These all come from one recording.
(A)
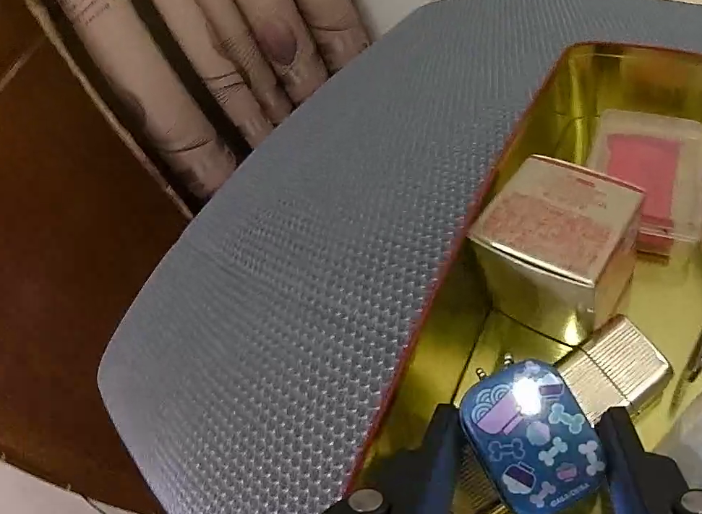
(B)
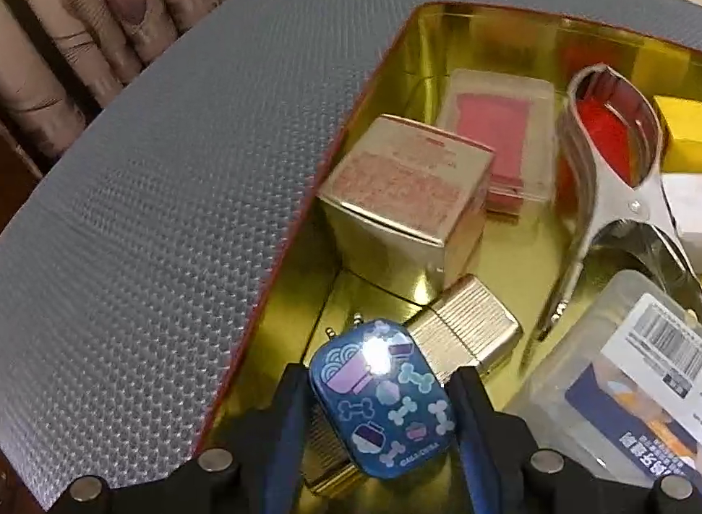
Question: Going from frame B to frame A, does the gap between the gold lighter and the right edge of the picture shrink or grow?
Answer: shrink

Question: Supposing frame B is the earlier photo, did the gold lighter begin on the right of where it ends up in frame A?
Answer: no

